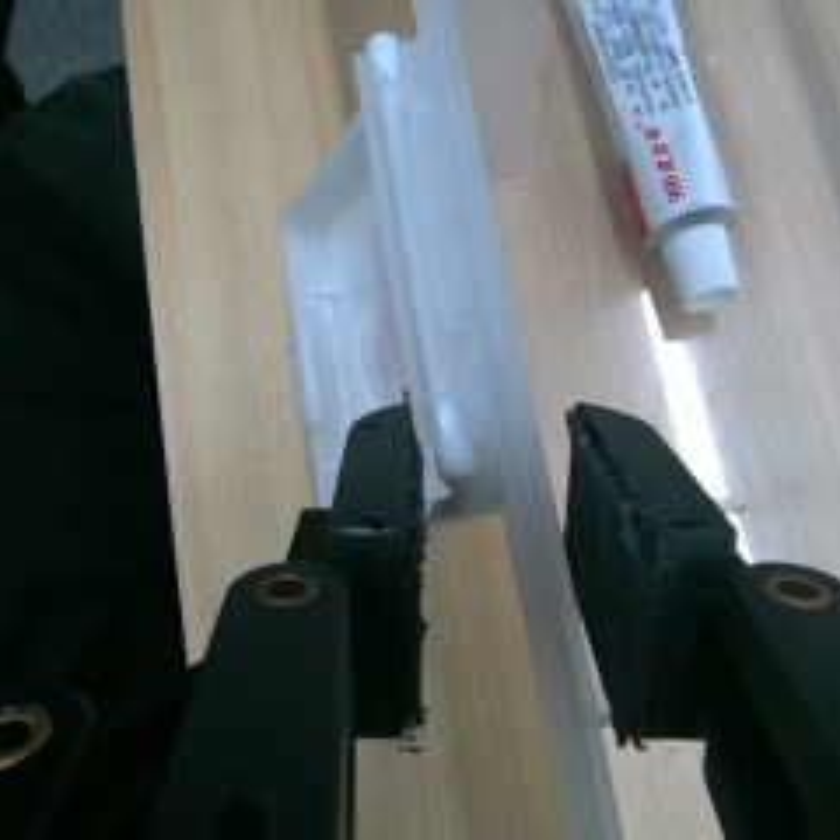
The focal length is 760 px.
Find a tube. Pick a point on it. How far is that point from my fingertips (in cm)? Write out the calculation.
Where the fingertips would meet: pixel (489, 463), depth ~ 11.2 cm
Tube: pixel (659, 138), depth ~ 17.6 cm
Forward = object depth - fingertip depth = 17.6 - 11.2 = 6.4 cm
Right of the fingertips ~ 4.5 cm
Down from the fingertips ~ -7.2 cm
Distance = sqrt(forward**2 + right**2 + down**2) = sqrt(6.4**2 + 4.5**2 + (-7.2)**2) = 10.6 cm
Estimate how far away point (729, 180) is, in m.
0.195
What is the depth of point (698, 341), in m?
0.187
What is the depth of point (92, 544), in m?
0.221
